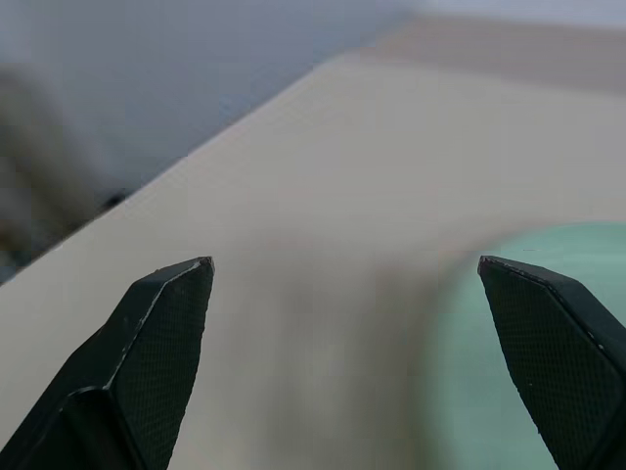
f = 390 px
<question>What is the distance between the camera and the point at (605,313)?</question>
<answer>Around 6.8cm</answer>
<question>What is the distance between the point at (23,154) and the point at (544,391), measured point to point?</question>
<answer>Around 110.5cm</answer>
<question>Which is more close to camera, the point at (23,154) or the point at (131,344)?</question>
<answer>The point at (131,344)</answer>
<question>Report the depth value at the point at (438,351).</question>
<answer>Around 16.0cm</answer>
